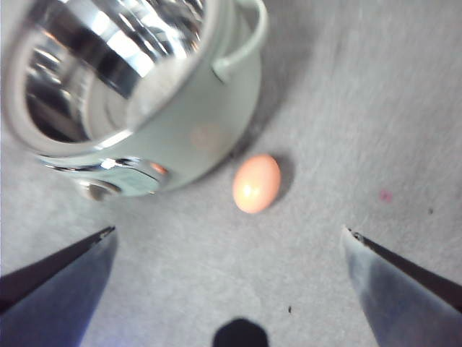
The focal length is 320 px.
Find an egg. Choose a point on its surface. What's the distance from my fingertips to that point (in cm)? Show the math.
Where the fingertips would meet: at (236, 235), depth ≈ 13.4 cm
Egg: at (257, 178), depth ≈ 30.3 cm
Forward = object depth - fingertip depth = 30.3 - 13.4 = 16.9 cm
Right of the fingertips ≈ 1.9 cm
Down from the fingertips ≈ -2.0 cm
Distance = sqrt(forward^2 + right^2 + down^2) = sqrt(16.9^2 + 1.9^2 + (-2.0)^2) = 17.1 cm
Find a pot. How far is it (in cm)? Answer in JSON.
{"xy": [128, 94], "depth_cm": 40.8}
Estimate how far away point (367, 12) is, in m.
0.35
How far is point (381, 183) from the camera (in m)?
0.30
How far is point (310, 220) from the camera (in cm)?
31.1
